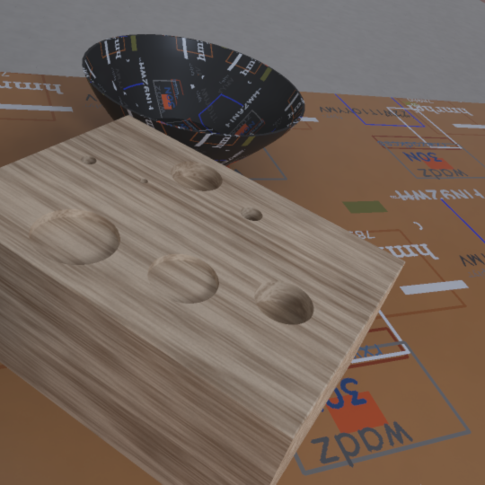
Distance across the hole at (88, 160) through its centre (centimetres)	0.7
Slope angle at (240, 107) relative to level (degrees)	49
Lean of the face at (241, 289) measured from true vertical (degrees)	90
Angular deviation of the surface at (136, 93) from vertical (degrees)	41
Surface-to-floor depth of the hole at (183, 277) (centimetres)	0.3
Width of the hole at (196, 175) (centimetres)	2.5
